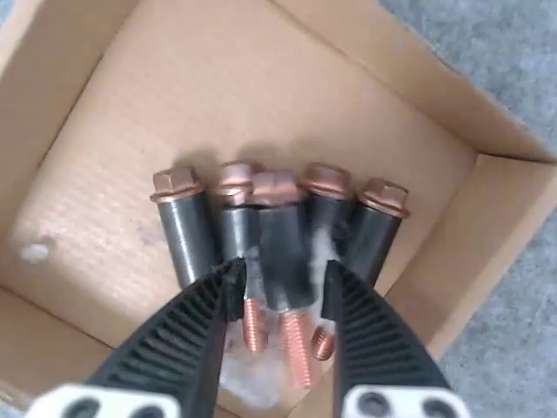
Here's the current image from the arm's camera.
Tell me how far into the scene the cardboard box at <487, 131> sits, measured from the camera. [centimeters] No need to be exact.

15 centimeters or so.

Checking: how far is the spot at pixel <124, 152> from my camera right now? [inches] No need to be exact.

Looks like 6 inches.

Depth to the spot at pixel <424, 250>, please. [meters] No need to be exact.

Roughly 0.18 meters from the viewpoint.

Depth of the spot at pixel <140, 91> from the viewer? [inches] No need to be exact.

It's about 6 inches away.

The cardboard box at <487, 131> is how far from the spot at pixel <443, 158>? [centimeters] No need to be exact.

My estimate is 2 centimeters.

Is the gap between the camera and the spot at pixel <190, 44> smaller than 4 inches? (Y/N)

N

